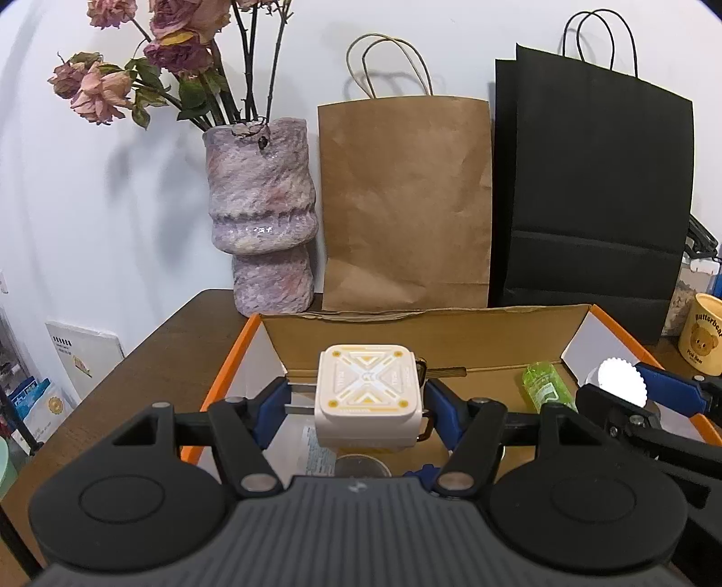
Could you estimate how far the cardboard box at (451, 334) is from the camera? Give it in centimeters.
29.9 centimeters
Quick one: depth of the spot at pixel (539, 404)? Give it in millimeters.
239 millimeters
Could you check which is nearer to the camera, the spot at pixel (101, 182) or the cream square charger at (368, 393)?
the cream square charger at (368, 393)
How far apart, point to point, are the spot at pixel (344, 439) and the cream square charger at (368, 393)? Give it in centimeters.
2.1 centimeters
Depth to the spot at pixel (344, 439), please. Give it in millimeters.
126 millimeters
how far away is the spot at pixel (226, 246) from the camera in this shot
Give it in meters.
0.361 meters
